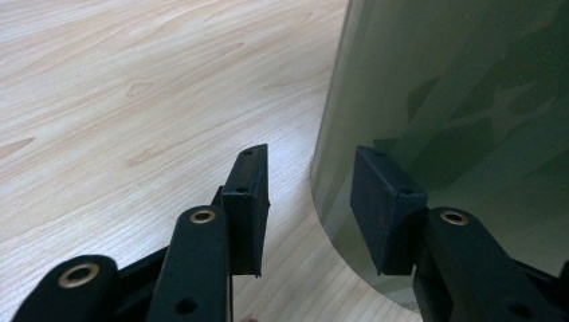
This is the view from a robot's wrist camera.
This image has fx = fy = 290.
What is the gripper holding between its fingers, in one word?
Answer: Nothing
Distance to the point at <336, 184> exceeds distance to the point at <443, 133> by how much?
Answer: 5.1 cm
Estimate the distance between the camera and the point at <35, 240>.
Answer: 15.2 cm
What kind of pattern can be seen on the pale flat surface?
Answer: It has a light wood-grain pattern with fine streaks.
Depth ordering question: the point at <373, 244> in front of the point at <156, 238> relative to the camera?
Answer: Yep
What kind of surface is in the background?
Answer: A pale, wood-look surface
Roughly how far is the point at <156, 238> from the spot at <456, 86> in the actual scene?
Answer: 15.8 cm
